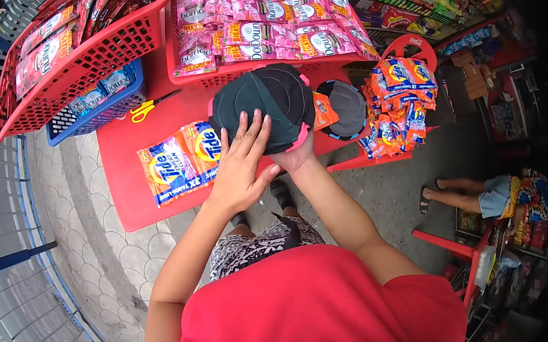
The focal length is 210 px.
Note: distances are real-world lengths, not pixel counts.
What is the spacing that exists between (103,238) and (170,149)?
1217 mm

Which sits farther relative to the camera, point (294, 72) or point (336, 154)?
point (336, 154)

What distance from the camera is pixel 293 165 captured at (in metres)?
0.311

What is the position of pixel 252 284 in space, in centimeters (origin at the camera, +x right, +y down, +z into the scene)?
(-2.0, 11.1, 17.8)

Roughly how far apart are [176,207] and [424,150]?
74.14 inches

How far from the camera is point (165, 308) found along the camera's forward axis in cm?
21.9

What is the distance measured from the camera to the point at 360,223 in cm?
30.5

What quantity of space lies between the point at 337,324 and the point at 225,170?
0.231m

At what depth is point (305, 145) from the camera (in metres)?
0.302

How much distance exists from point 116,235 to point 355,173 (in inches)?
65.50

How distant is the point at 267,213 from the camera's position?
3.998 feet

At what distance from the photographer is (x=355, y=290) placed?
5.77 inches

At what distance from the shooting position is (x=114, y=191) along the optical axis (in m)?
0.415

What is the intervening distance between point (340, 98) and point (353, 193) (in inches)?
36.22

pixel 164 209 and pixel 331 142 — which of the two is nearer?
pixel 164 209

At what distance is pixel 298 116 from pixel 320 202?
13.6cm

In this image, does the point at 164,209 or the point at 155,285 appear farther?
the point at 164,209

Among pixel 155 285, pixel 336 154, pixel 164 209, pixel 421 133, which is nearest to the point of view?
pixel 155 285

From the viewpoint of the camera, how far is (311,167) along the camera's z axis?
0.312 meters

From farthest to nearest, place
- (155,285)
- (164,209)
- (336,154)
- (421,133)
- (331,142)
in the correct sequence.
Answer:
1. (336,154)
2. (421,133)
3. (331,142)
4. (164,209)
5. (155,285)

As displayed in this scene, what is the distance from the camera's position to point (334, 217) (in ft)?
1.024

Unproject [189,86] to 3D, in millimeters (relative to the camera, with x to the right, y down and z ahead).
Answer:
(-218, -226, 478)

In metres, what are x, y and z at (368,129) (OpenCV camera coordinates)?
(0.277, -0.124, 0.551)
